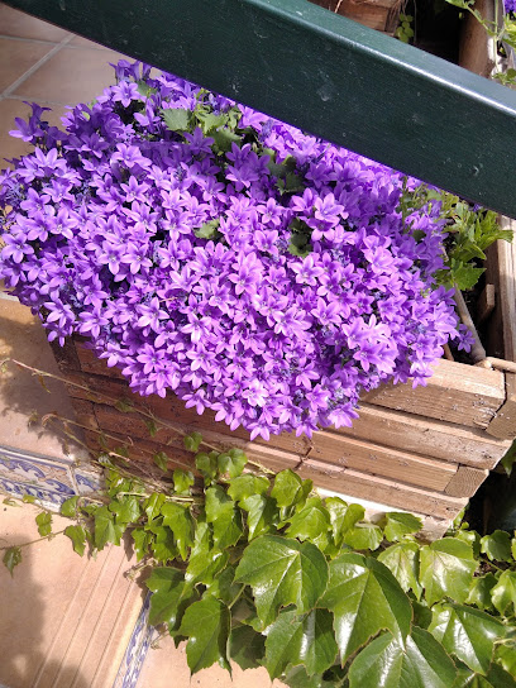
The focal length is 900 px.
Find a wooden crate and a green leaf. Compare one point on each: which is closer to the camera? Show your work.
Wooden crate: pixel (343, 460), depth: about 95.4 cm
Green leaf: pixel (364, 601), depth: about 83.3 cm
Compare the depths: 83.3 < 95.4
Closer to the camera: green leaf
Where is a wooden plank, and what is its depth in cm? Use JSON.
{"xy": [426, 436], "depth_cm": 88.5}
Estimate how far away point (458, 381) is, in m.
0.83
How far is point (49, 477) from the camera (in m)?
1.11
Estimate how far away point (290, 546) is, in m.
0.87
